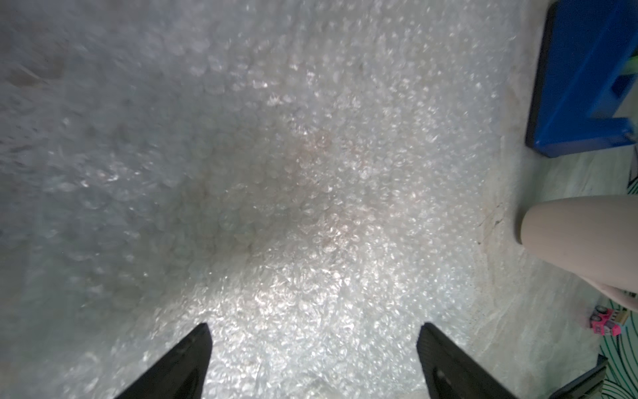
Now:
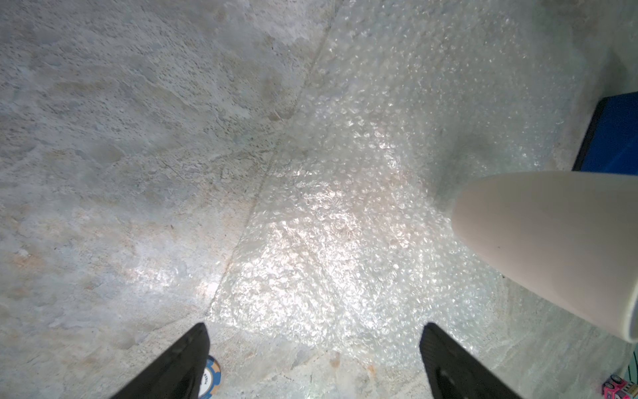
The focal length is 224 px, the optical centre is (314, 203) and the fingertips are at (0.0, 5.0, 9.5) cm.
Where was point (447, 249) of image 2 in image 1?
[404, 231]
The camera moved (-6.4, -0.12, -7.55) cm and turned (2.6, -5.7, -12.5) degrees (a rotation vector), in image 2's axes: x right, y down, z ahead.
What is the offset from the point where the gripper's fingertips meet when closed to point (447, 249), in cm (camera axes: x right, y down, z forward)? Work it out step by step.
Match in image 1: (404, 231)
Lens distortion: small
Corrected for the turn = (404, 231) rotated by (-2.6, 5.7, 12.5) degrees = (422, 265)
Disparity in x = 422 − 447 = -25 px
Pixels from centre = 422 − 314 = 108 px
Depth = (focal length × move right − pixels from centre × move ahead) ÷ disparity = (224 × (-6.4) − 108 × (-7.55)) ÷ (-25) = (-1433.6 − (-815.4)) ÷ (-25) = -618.2 ÷ (-25) = 24.7 cm
Right of the camera ≈ 14.7 cm
Down from the camera ≈ 4.7 cm
Offset = (right, down, depth) − fingertips = (14.7, 4.7, 24.7) − (0.0, 5.0, 9.5) = (14.7, -0.3, 15.2) cm
Is that point where the fingertips would close? no
